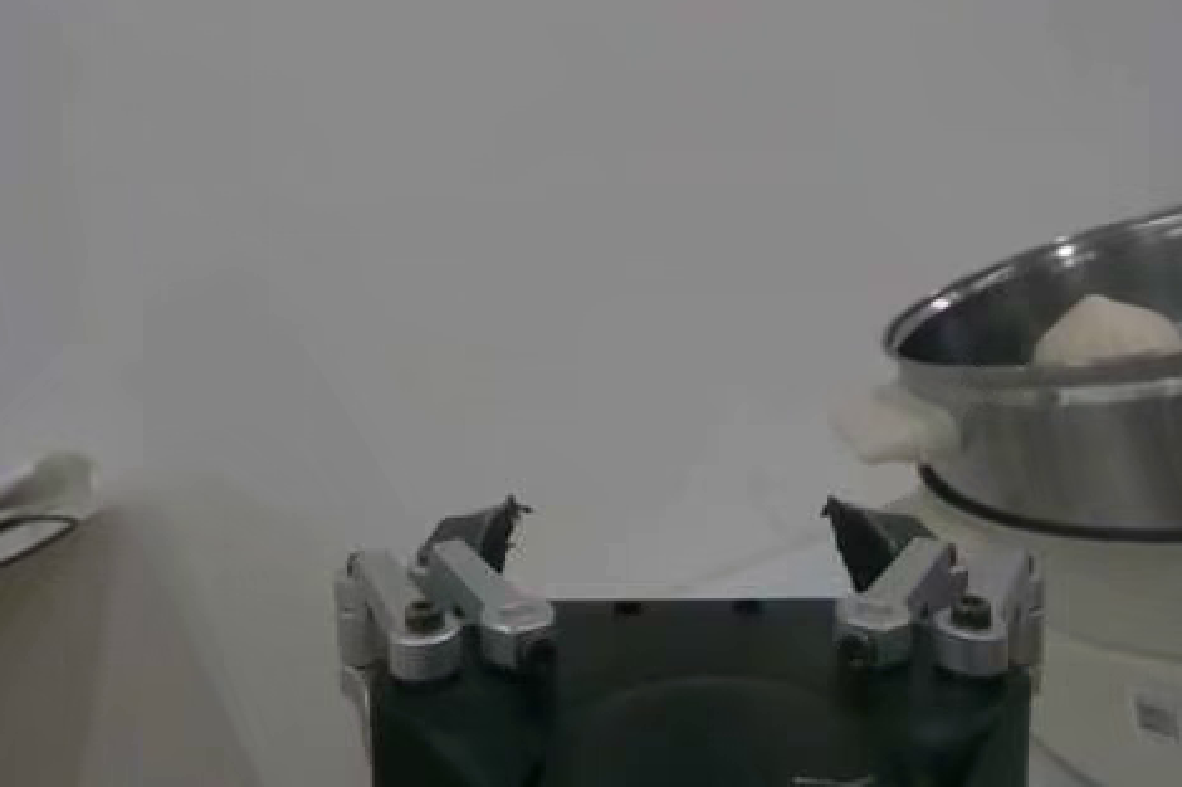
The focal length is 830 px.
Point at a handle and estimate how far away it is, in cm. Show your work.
Location: (896, 428)
Endpoints: (836, 426), (954, 420)
Apparent size = √((954 - 836)² + (426 - 420)²) = 118 px
Real size ≈ 5.8 cm
Depth = focal length × real size / apparent size = 830 × 5.8 / 118 = 40.8 cm
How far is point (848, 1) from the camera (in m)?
0.649
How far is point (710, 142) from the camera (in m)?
0.658
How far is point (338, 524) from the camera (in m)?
0.697
